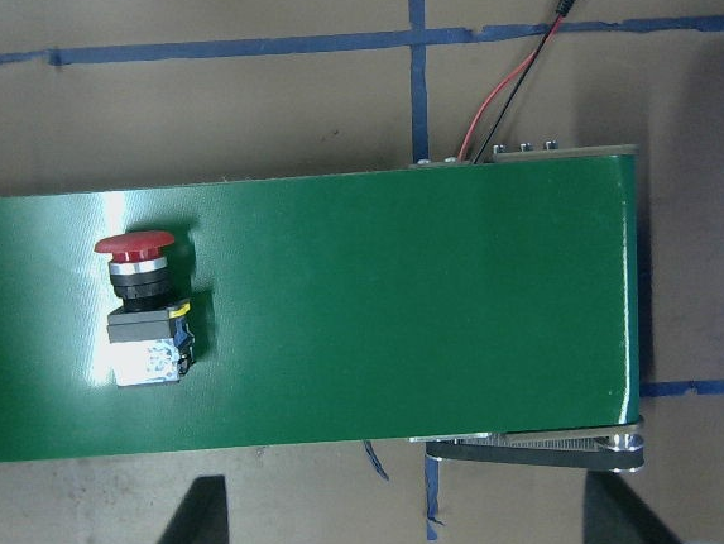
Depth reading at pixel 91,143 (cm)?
38.5

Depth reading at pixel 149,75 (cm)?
38.0

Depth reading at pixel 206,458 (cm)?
41.0

